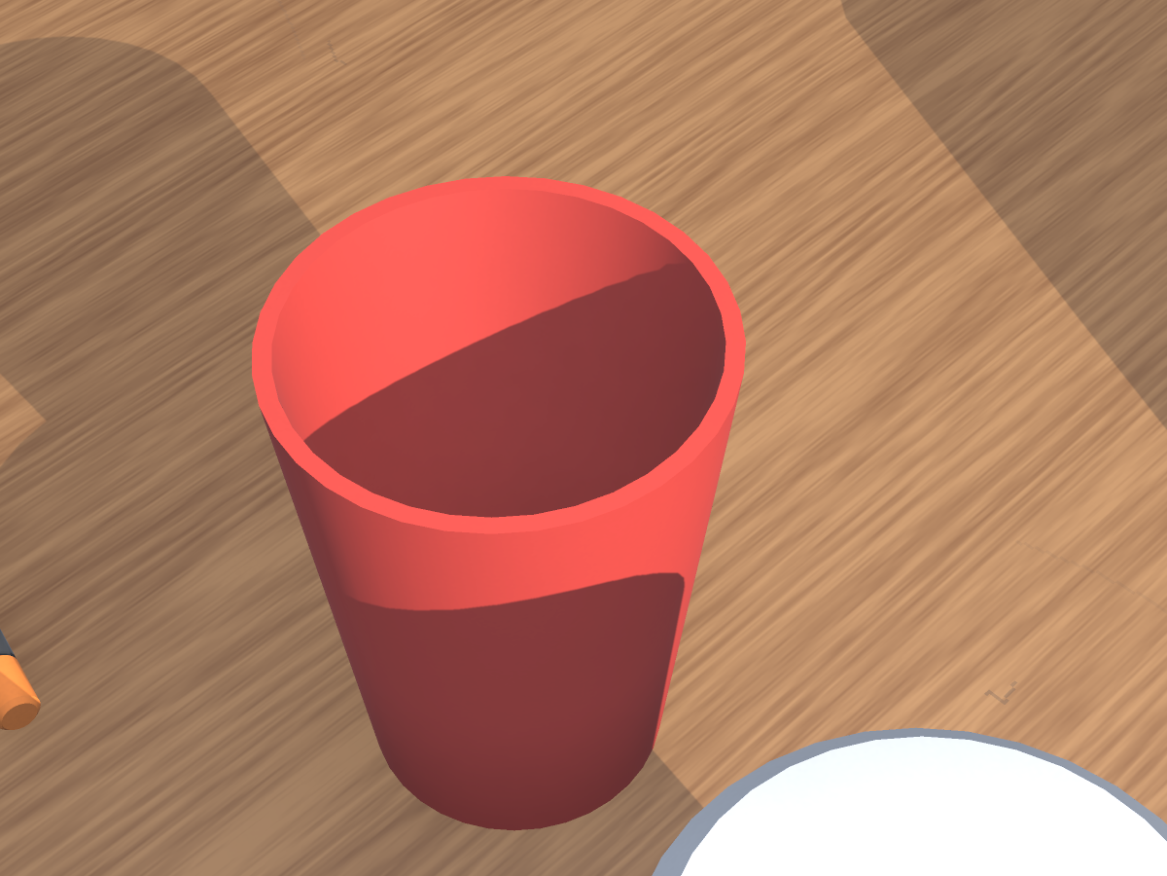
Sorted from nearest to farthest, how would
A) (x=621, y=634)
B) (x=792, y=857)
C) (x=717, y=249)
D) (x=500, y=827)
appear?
(x=792, y=857), (x=621, y=634), (x=500, y=827), (x=717, y=249)

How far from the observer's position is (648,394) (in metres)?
0.385

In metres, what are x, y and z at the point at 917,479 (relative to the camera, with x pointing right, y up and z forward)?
(0.066, -0.008, 0.454)

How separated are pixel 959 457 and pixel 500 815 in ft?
0.406

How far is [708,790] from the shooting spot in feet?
1.334

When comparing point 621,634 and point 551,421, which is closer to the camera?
point 621,634

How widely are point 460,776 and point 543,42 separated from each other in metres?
0.218

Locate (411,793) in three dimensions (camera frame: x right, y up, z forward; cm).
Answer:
(-3.0, -6.3, 40.7)

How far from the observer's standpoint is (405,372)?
1.274 feet

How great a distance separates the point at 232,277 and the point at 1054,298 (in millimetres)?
175

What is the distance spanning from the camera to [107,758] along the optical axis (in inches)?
16.23

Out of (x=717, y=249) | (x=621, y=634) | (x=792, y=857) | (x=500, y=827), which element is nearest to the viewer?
(x=792, y=857)

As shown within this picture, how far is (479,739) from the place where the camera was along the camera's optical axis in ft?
1.228

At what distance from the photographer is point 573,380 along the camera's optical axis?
15.52 inches

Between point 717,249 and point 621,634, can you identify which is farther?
point 717,249

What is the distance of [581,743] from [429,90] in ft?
0.673

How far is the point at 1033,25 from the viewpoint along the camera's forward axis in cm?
54.8

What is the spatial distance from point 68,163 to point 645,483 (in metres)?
0.237

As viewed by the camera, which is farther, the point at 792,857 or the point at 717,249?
the point at 717,249

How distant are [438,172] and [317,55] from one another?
51 millimetres

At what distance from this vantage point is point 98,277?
49.4 centimetres

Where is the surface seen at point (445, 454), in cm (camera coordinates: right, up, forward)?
(-2.4, -0.3, 40.4)

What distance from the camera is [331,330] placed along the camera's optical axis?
1.212 ft
